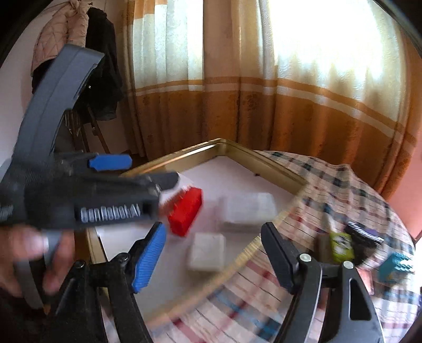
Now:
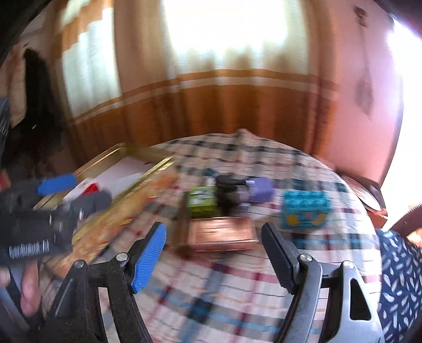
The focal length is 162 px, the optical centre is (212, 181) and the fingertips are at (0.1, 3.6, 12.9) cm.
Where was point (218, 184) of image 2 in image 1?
[352, 233]
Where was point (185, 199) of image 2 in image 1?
[319, 242]
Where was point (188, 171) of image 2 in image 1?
[306, 201]
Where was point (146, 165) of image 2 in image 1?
[258, 178]
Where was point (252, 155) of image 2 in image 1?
[357, 198]
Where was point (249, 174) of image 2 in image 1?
[358, 220]
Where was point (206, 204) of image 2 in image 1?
[348, 255]
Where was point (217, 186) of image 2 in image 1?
[351, 235]
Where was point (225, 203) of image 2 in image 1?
[359, 256]
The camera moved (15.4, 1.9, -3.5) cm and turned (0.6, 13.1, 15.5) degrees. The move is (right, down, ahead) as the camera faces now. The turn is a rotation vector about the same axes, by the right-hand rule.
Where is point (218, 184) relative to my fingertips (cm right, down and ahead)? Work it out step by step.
Match in image 1: (352, 233)
Lens distortion: too large to triangulate
Estimated depth ≈ 21.5 cm
Right of the camera = (x - centre x) · depth / focal length = (218 - 212) · 21.5 / 162 = 0.8 cm
Down from the camera = (y - centre y) · depth / focal length = (184 - 181) · 21.5 / 162 = 0.4 cm
From the fingertips = (right, down, depth) - fingertips = (0.8, 0.4, 21.5) - (0.1, 3.6, 12.9) = (0.7, -3.2, 8.6) cm
Would closing now pinch that exact spot? no
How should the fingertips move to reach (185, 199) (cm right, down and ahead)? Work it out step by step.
Match in image 1: (319, 242)
Lens distortion: too large to triangulate
Estimated depth ≈ 21.7 cm
Right of the camera = (x - centre x) · depth / focal length = (185 - 212) · 21.7 / 162 = -3.6 cm
Down from the camera = (y - centre y) · depth / focal length = (199 - 181) · 21.7 / 162 = 2.4 cm
From the fingertips = (right, down, depth) - fingertips = (-3.6, 2.4, 21.7) - (0.1, 3.6, 12.9) = (-3.7, -1.2, 8.8) cm
Would closing now pinch that exact spot? no
